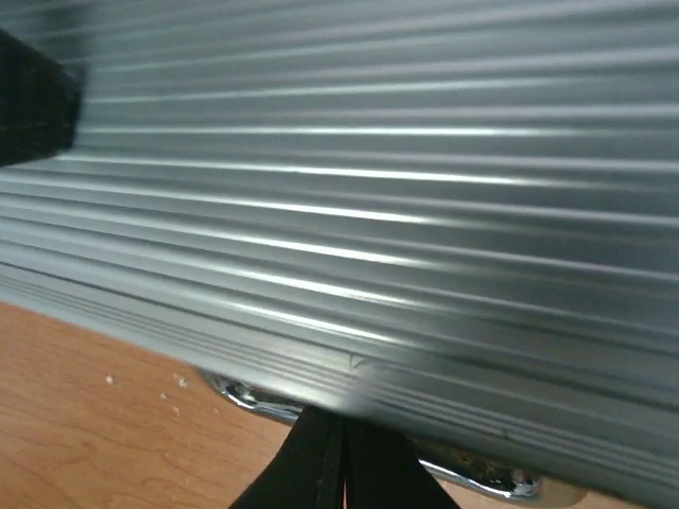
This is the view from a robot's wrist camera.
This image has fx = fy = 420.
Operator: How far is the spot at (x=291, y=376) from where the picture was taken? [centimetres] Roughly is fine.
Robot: 6 cm
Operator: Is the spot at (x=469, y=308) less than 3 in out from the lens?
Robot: yes
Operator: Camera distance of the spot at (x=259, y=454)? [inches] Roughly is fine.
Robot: 6 in
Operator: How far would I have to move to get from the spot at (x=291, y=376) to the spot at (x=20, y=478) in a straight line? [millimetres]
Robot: 234 mm
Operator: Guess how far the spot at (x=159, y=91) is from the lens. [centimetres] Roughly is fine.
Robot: 7 cm
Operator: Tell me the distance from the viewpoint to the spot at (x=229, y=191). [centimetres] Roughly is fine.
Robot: 6 cm
